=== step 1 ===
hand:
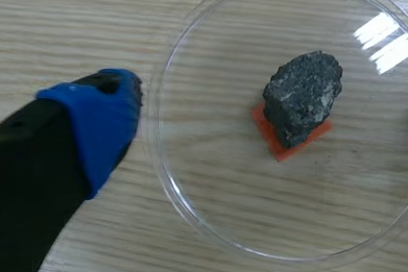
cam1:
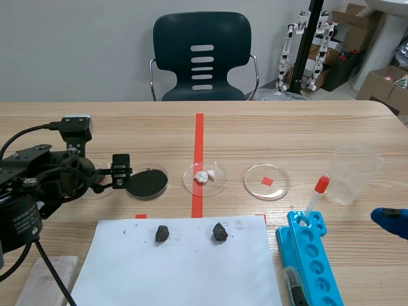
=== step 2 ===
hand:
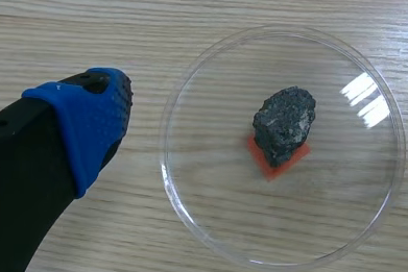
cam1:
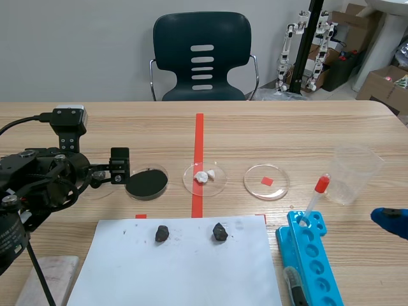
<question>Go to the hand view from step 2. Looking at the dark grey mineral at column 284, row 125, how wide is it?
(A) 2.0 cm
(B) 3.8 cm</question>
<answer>(A)</answer>
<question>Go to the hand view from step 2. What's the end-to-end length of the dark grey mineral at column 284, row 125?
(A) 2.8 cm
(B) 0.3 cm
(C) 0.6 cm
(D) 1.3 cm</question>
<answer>(A)</answer>
